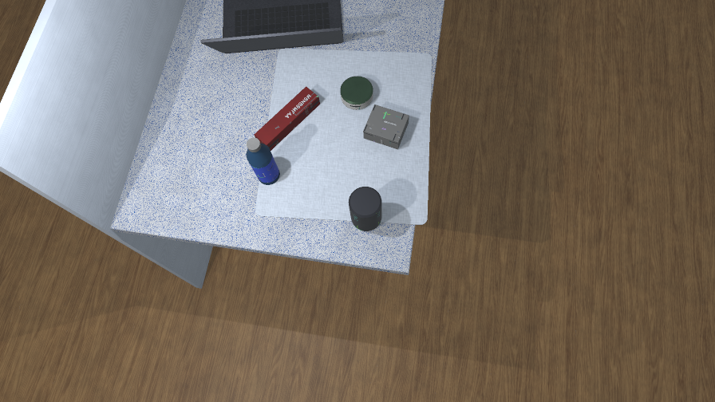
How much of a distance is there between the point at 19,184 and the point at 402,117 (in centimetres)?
169.9

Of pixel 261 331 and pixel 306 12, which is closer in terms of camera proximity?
pixel 306 12

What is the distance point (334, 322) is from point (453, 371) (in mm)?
445

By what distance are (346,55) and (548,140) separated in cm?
104.9

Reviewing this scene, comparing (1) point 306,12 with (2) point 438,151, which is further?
(2) point 438,151

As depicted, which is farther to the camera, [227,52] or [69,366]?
[69,366]

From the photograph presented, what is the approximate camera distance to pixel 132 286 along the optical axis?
1.983 metres

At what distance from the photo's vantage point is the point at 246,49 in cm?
143.7

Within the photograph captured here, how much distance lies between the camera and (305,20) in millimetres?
1478

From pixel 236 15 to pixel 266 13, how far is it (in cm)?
8.3

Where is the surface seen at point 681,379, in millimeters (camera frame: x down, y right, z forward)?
(600, 1092, 1791)

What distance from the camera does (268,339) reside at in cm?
189.5

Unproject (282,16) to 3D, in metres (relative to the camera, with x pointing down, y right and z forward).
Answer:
(-0.516, -0.208, 1.485)

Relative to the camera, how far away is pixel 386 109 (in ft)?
4.373

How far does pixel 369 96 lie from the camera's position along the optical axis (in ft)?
4.457

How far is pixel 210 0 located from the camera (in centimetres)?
153.2

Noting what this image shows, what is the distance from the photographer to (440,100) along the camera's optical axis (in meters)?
2.201
